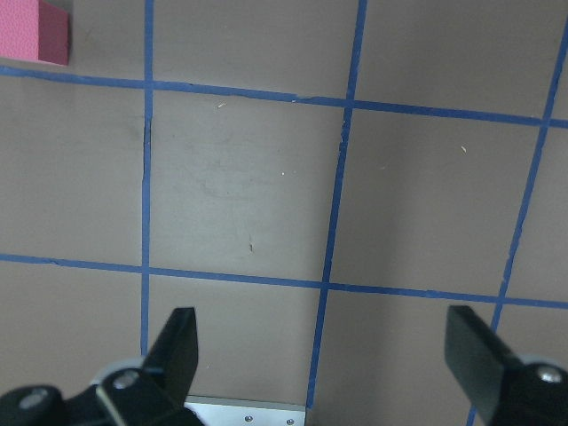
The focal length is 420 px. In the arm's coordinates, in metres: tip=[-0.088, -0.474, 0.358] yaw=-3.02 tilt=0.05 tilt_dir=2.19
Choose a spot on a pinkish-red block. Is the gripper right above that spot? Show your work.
Pinkish-red block: pixel (35, 32)
Where the gripper would land: (299, 168)
Offset right in the picture ~ -0.269 m
Offset up in the picture ~ 0.156 m
Picture right, in the arm's axes = (cos(yaw), sin(yaw)) = (cos(-3.02), sin(-3.02)) = (-0.993, -0.121)
Picture up, in the arm's axes = (-sin(yaw), cos(yaw)) = (0.121, -0.993)
Move = offset right * picture right + offset up * picture up = -0.269 * (-0.993, -0.121) + 0.156 * (0.121, -0.993) = (0.286, -0.122) m
New position = tip + move = (-0.088, -0.474) + (0.286, -0.122) = (0.198, -0.596) m
Length of the move = sqrt(0.286**2 + (-0.122)**2) = 0.311 m
Lined up (within 0.02 m)? 0.311 >= 0.02, so no
